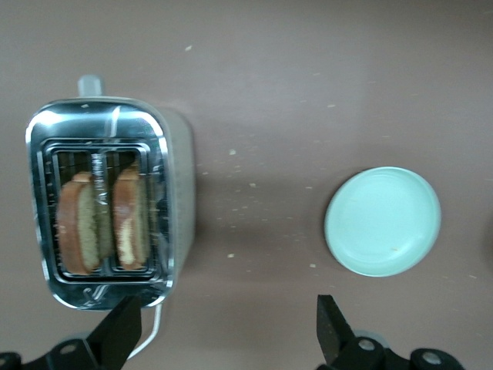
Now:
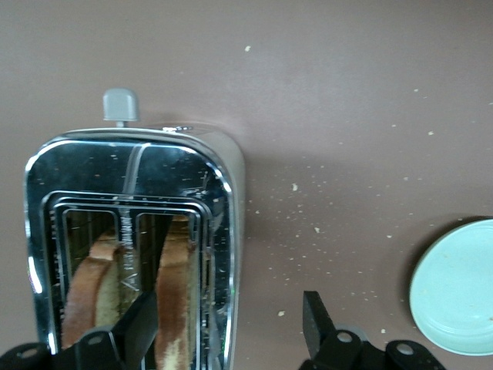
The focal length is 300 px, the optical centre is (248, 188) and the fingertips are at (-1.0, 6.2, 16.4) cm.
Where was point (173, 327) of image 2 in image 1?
[125, 210]
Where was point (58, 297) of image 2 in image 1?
[52, 215]
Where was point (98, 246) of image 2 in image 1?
[78, 175]
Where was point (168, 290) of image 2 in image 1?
[122, 190]
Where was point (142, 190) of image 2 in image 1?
[105, 135]
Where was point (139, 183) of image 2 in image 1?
[103, 130]
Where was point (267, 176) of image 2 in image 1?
[211, 144]
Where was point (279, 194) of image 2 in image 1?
[221, 158]
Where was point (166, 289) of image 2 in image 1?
[121, 189]
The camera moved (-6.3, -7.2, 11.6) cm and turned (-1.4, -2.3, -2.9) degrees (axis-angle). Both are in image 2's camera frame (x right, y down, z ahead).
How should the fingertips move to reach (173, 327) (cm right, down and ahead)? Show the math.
Match in image 1: (125, 210)
Lens distortion: small
Without the rotation = (125, 210) rotated by (1.4, 2.3, 2.9) degrees = (138, 197)
Disparity in y = 197 − 327 = -130 px
Pixels from centre = 197 − 188 = 9 px
Depth = (focal length × move down − pixels from centre × move ahead) ÷ disparity = (300 × (-7.2) − 9 × 11.6) ÷ (-130) = (-2160 − 104.4) ÷ (-130) = -2264.4 ÷ (-130) = 17.4 cm
Right of the camera = (x − centre x) × depth ÷ focal length = (173 − 248) × 17.4 ÷ 300 = -4.3 cm
Down from the camera = (y − centre y) × depth ÷ focal length = (327 − 188) × 17.4 ÷ 300 = 8.1 cm
From the fingertips = (right, down, depth) − fingertips = (-4.3, 8.1, 17.4) − (-1.0, 6.2, 16.4) = (-3.3, 1.9, 1.0) cm
If I closed now, would that point be between the fingertips? no
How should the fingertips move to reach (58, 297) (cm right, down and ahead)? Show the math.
Match in image 1: (52, 215)
Lens distortion: small
Without the rotation = (52, 215) rotated by (1.4, 2.3, 2.9) degrees = (68, 198)
Disparity in y = 198 − 297 = -99 px
Pixels from centre = 198 − 188 = 10 px
Depth = (focal length × move down − pixels from centre × move ahead) ÷ disparity = (300 × (-7.2) − 10 × 11.6) ÷ (-99) = (-2160 − 116) ÷ (-99) = -2276 ÷ (-99) = 23.0 cm
Right of the camera ≈ -14.8 cm
Down from the camera ≈ 8.5 cm
From the fingertips = (right, down, depth) − fingertips = (-14.8, 8.5, 23.0) − (-1.0, 6.2, 16.4) = (-13.8, 2.3, 6.6) cm
If I closed now, would that point be between the fingertips? no
